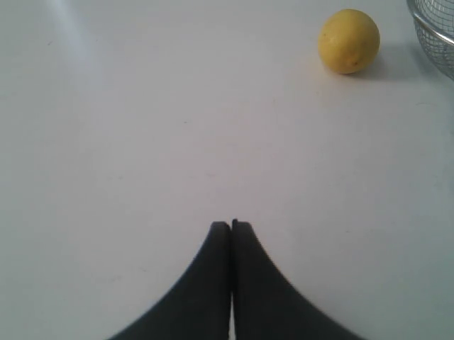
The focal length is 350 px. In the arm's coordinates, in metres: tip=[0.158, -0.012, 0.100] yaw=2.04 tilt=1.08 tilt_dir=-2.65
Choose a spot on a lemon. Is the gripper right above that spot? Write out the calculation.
Lemon: at (348, 40)
Where the gripper would land: (233, 332)
Error right in the picture ≈ 0.105 m
Error up in the picture ≈ 0.232 m
Picture right, in the arm's axes = (cos(yaw), sin(yaw)) = (cos(2.04), sin(2.04)) = (-0.452, 0.892)
Picture up, in the arm's axes = (-sin(yaw), cos(yaw)) = (-0.892, -0.452)
Move = error right * picture right + error up * picture up = 0.105 * (-0.452, 0.892) + 0.232 * (-0.892, -0.452) = (-0.254, -0.011) m
New position = tip + move = (0.158, -0.012) + (-0.254, -0.011) = (-0.096, -0.023) m
Length of the move = sqrt((-0.254)^2 + (-0.011)^2) = 0.254 m
Lined up (within 0.02 m)? 0.254 >= 0.02, so no
